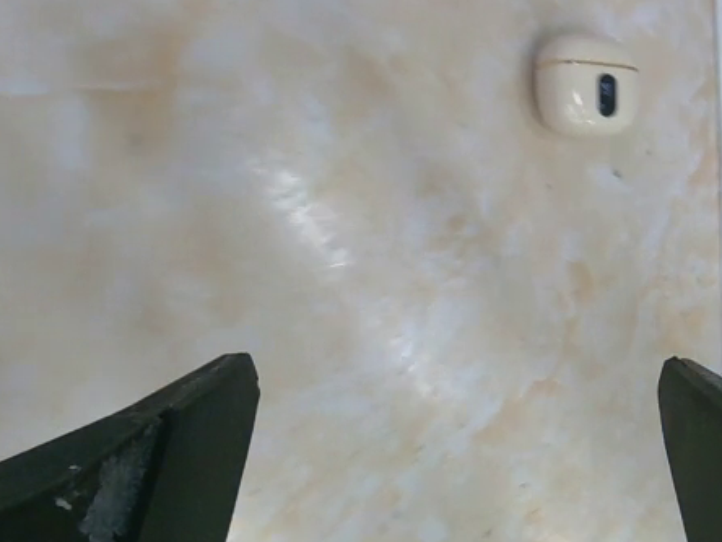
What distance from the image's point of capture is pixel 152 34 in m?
0.25

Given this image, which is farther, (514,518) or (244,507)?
(514,518)

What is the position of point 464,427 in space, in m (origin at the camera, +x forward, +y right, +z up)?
(0.303, 0.046, -0.068)

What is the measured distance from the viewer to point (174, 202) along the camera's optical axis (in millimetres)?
253

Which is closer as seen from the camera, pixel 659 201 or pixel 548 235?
pixel 548 235

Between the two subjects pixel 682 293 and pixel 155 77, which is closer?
pixel 155 77

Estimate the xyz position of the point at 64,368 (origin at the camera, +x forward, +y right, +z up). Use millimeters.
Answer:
(239, -95, -32)

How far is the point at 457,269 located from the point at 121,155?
0.453 feet

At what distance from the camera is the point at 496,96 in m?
0.31

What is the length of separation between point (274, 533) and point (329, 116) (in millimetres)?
160

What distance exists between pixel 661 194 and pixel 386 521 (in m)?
0.21

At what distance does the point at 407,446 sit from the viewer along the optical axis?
0.29 m

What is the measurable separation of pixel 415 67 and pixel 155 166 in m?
0.11

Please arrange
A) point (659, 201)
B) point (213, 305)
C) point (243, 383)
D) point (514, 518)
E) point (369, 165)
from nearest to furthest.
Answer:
point (243, 383)
point (213, 305)
point (369, 165)
point (514, 518)
point (659, 201)

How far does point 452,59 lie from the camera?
0.979 feet

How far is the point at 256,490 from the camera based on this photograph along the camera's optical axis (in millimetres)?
266

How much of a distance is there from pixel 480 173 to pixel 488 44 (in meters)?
0.06

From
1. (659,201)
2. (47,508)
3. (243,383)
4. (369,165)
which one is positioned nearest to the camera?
(47,508)

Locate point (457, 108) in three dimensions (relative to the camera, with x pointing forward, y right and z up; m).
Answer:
(0.300, 0.042, 0.070)

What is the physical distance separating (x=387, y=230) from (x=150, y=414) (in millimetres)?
184

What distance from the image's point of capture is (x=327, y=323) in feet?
0.91

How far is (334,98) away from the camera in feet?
0.91

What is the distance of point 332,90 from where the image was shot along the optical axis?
27.6cm
